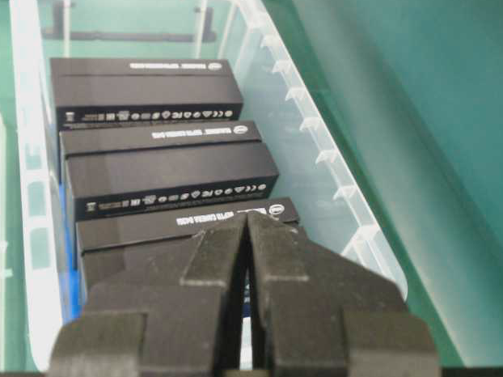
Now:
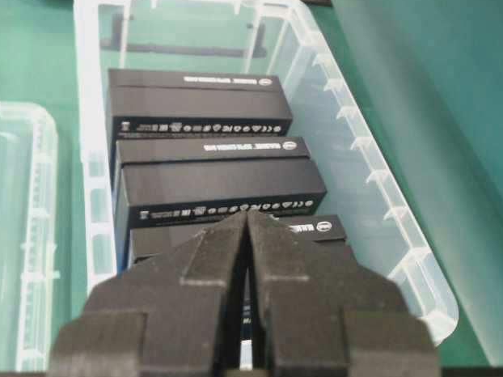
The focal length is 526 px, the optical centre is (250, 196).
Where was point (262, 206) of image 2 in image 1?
[214, 192]
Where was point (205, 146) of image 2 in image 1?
[153, 134]
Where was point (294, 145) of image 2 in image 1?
[245, 129]
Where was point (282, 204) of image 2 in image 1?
[235, 189]
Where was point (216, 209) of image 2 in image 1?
[166, 198]
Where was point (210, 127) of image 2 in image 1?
[159, 114]
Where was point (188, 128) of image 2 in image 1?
[137, 116]
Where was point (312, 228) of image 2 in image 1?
[265, 212]
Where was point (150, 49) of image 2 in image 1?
[95, 37]
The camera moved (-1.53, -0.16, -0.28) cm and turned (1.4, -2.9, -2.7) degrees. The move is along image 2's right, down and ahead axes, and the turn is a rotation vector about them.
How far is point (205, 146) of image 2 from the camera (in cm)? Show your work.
Same point in image 1: (153, 134)
Lens distortion: small
With the camera's turn undone = (153, 134) rotated by (-1.4, 2.9, 2.7) degrees = (183, 144)
Shift in x = 183 − 205 = -22 px
Pixels from centre = 183 − 250 = -67 px
Depth = (focal length × move right − pixels from centre × move ahead) ÷ shift = (526 × (-1.53) − (-67) × (-0.28)) ÷ (-22) = (-804.78 − 18.76) ÷ (-22) = -823.54 ÷ (-22) = 37.4 cm
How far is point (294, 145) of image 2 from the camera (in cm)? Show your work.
Same point in image 1: (245, 129)
Lens distortion: small
With the camera's turn undone = (245, 129) rotated by (-1.4, 2.9, 2.7) degrees = (274, 142)
Shift in x = 274 − 294 = -20 px
Pixels from centre = 274 − 250 = 24 px
Depth = (focal length × move right − pixels from centre × move ahead) ÷ shift = (526 × (-1.53) − 24 × (-0.28)) ÷ (-20) = (-804.78 − (-6.72)) ÷ (-20) = -798.06 ÷ (-20) = 39.9 cm
